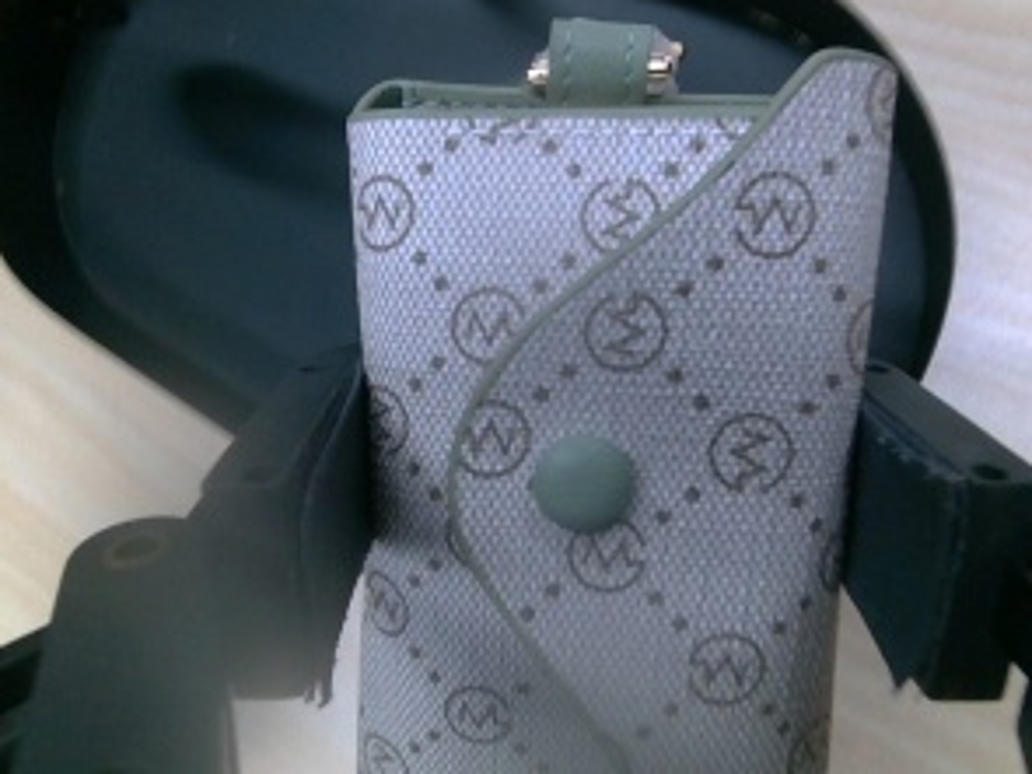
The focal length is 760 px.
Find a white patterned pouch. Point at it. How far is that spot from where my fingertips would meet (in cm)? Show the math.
Where the fingertips would meet: at (576, 397), depth ~ 11.2 cm
White patterned pouch: at (617, 229), depth ~ 7.6 cm
Ahead = object depth - fingertip depth = 7.6 - 11.2 = -3.6 cm
Right of the fingertips ~ 0.1 cm
Down from the fingertips ~ -1.9 cm
Distance = sqrt(ahead**2 + right**2 + down**2) = sqrt((-3.6)**2 + 0.1**2 + (-1.9)**2) = 4.1 cm
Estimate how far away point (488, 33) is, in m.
0.209
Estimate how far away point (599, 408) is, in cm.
7.9
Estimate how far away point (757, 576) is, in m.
0.080
